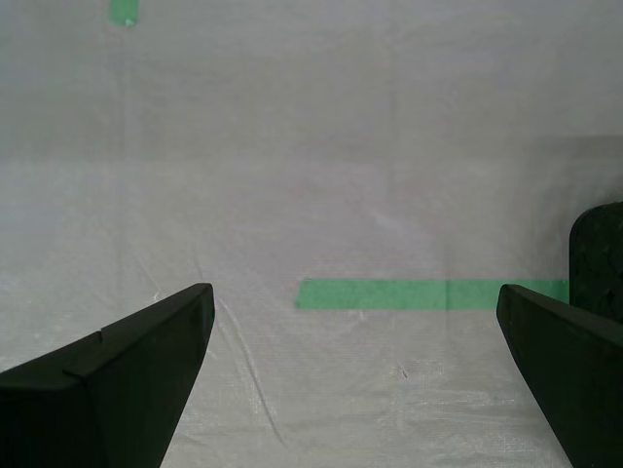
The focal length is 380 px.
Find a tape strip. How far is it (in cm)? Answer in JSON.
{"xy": [327, 294], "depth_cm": 24.1}
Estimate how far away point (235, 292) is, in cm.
24.1
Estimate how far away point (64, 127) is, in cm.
24.3
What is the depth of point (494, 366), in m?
0.241
